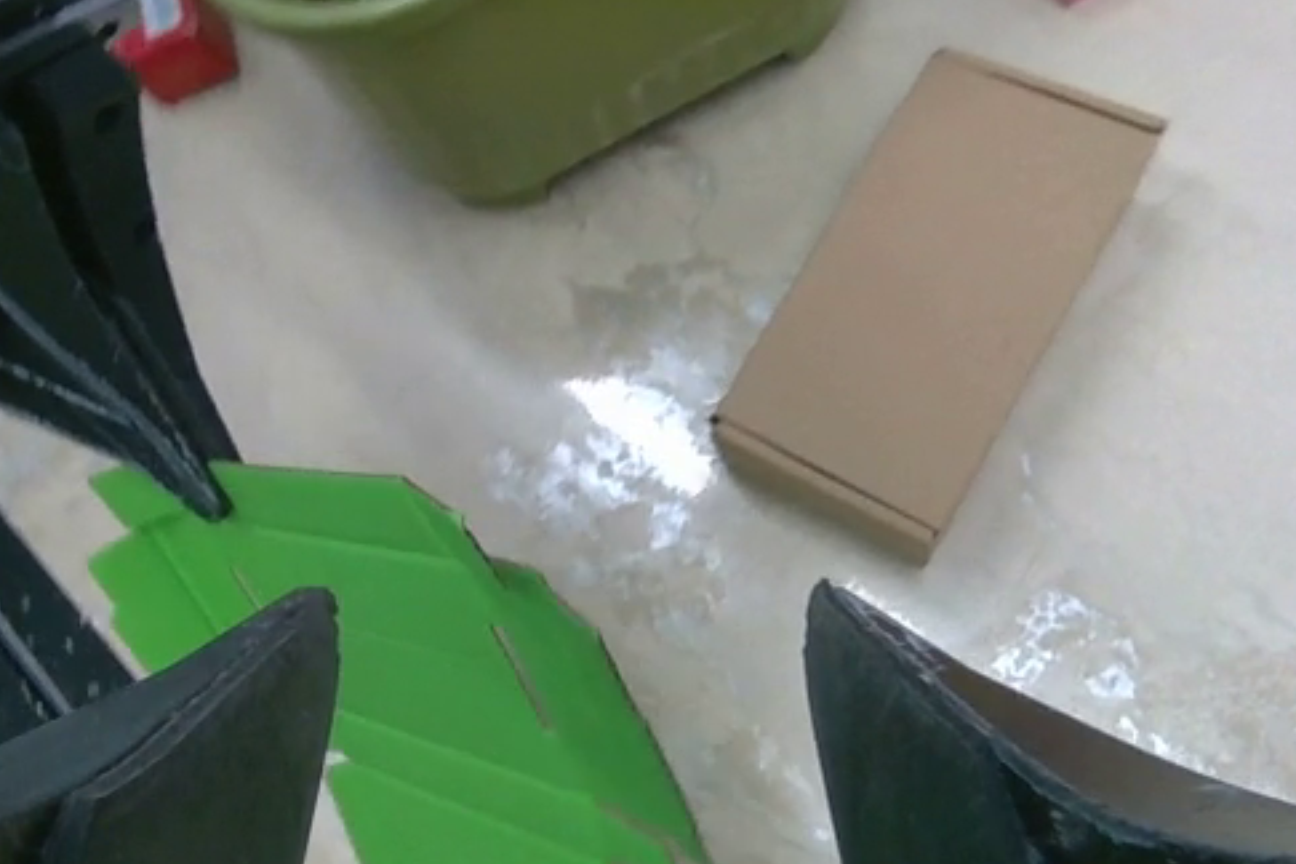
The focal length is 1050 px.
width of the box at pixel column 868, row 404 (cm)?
9.0
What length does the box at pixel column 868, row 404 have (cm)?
18.3
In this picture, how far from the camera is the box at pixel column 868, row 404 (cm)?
38.0
